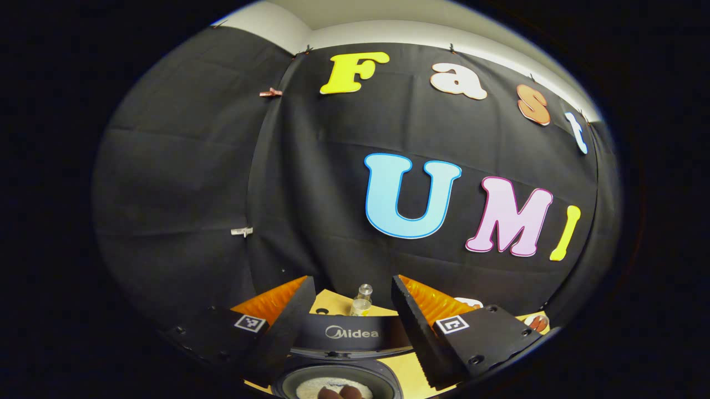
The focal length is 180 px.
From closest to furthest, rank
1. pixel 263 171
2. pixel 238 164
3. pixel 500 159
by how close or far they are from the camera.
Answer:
pixel 500 159 < pixel 238 164 < pixel 263 171

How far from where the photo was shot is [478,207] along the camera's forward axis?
0.498 m

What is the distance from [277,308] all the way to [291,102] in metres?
0.894

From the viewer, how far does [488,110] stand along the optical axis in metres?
0.435

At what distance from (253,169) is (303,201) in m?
0.301

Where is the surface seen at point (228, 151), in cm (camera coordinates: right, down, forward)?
(-52.2, -24.1, 56.2)

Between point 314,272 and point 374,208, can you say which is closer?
point 374,208

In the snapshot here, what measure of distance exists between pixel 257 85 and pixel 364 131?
60.8 cm

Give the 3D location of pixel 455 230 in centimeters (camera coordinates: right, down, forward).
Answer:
(33.8, 10.4, 53.0)

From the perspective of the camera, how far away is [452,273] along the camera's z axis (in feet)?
1.766

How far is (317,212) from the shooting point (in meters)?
0.672

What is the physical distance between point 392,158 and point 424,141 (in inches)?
5.27

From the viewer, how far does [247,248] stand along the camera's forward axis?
0.714 metres

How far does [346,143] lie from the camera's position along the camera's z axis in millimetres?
623

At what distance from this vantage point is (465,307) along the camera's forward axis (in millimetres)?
78

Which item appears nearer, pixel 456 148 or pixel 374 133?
pixel 456 148

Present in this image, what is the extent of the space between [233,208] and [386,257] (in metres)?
0.669

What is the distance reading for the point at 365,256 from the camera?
0.628 m

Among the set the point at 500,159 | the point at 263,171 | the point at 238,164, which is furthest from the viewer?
the point at 263,171

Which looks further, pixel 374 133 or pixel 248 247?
pixel 248 247

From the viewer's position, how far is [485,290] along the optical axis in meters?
0.492

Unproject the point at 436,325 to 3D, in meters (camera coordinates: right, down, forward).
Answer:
(0.041, 0.070, 0.063)

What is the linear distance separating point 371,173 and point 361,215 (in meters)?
0.172
